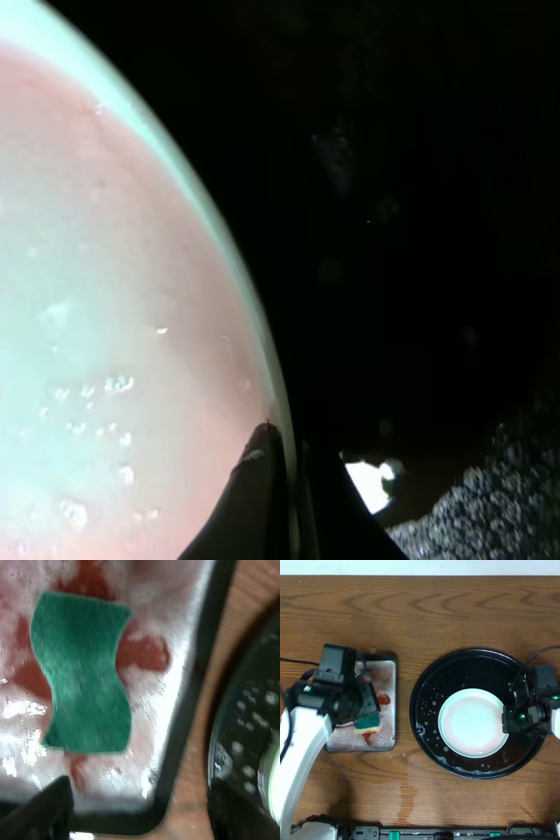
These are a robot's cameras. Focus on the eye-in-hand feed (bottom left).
### Report the point-to-point distance between the teal sponge seen at (82, 684) and point (108, 728). Answer in centimetres.
4.0 cm

### the depth at point (20, 617) in centimetres?
18.5 cm

### Give me the range from the camera to the teal sponge seen at (82, 684). Answer in centimetres.
18.6 cm

### What's the range from the camera to point (38, 719) in centimetres?
20.0 cm

### Find the distance between point (127, 733) and point (20, 617). Answer in centimetres.
11.8 cm

### What depth would a depth sensor at the camera report for point (68, 721) in centimetres?
18.9 cm

### What distance separates point (13, 783) from the camera in centimetres?
20.3 cm

